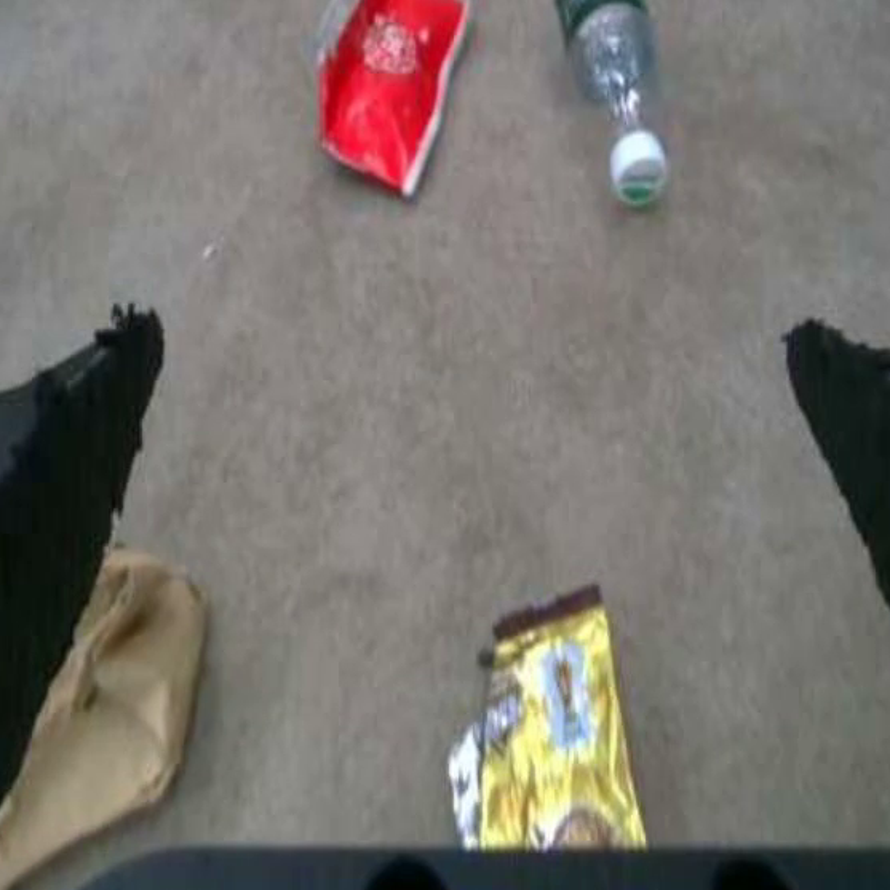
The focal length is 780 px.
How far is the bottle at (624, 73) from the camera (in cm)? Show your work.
Actual size ≈ 4.7 cm
Opposite edges: (581, 84), (654, 67)
Apparent size = √((654 − 581)² + (84 − 67)²) = 75 px
Distance = focal length × actual size / apparent size = 780 × 4.7 / 75 = 48.9 cm
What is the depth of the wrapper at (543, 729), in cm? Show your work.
Actual size ≈ 7.0 cm
Opposite edges: (453, 745), (622, 716)
Apparent size = √((622 − 453)² + (745 − 716)²) = 171 px
Distance = focal length × actual size / apparent size = 780 × 7.0 / 171 = 31.9 cm
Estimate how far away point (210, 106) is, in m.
0.639
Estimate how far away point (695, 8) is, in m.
0.587
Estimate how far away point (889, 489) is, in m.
0.101
